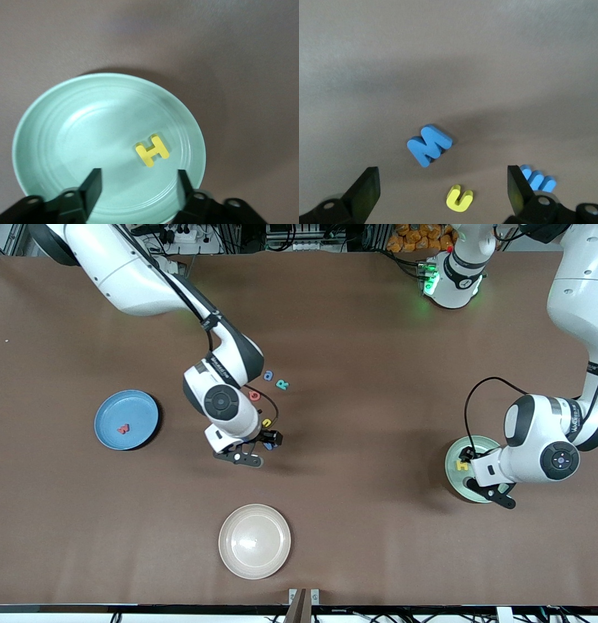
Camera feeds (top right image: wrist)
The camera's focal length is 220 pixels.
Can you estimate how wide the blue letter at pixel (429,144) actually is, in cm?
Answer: 3.7 cm
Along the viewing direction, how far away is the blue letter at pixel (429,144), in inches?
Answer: 8.2 in
